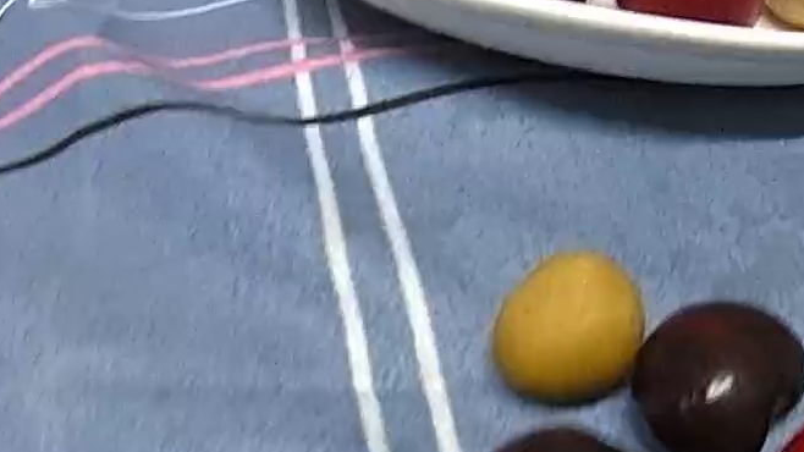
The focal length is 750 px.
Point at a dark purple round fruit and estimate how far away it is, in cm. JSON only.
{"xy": [721, 371], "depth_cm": 11.9}
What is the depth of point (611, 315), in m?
0.127
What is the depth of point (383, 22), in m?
0.202
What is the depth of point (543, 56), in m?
0.172
